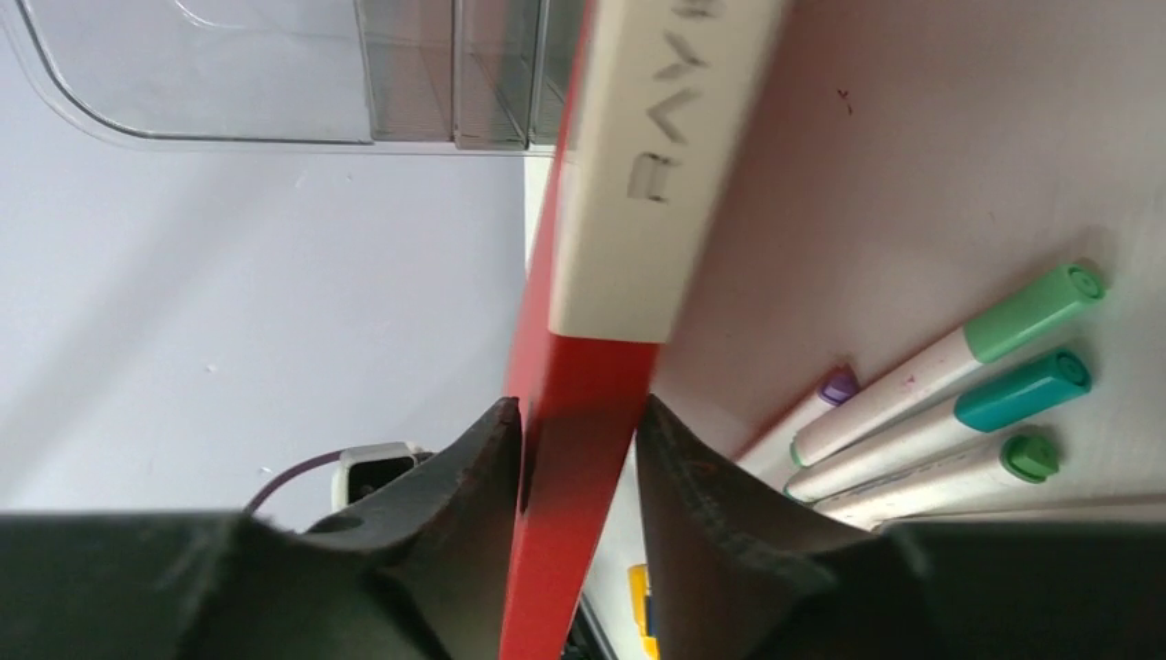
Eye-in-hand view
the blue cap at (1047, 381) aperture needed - 1.2cm.
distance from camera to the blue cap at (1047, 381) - 14.4cm.
